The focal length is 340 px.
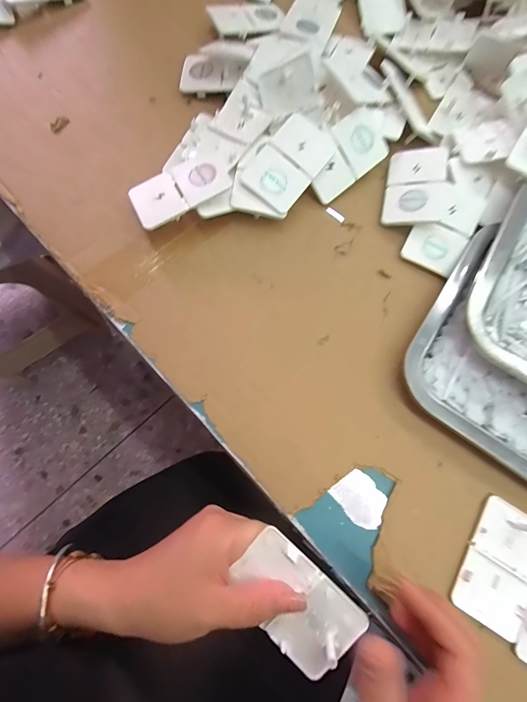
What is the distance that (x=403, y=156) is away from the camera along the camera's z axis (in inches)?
13.55

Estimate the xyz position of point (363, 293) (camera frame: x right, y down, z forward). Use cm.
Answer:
(9.3, -5.4, 31.6)

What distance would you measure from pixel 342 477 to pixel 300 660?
11.7 cm

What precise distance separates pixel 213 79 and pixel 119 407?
902mm

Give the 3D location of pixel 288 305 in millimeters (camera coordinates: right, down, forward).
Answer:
(23, -41, 307)

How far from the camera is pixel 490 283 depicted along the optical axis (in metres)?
0.284

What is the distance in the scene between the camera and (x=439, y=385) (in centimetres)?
28.2

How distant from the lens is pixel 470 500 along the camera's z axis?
0.272 metres

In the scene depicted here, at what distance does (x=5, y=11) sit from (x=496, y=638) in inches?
29.23

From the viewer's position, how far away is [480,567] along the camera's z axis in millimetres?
254

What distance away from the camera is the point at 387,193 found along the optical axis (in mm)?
337

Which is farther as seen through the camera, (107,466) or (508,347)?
(107,466)

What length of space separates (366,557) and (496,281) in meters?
0.253

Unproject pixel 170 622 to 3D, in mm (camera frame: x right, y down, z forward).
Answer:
(-54, 156, 195)

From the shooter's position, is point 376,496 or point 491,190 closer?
point 376,496

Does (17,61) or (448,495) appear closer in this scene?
(448,495)

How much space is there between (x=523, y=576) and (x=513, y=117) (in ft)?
1.352

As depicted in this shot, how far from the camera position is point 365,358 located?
29.7cm

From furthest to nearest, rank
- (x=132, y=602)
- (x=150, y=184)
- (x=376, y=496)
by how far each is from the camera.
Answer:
(x=150, y=184) > (x=376, y=496) > (x=132, y=602)

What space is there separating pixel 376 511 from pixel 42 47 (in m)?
0.574

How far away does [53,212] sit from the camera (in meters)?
0.311

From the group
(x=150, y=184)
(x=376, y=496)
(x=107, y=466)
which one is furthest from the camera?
(x=107, y=466)

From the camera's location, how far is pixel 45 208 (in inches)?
12.28
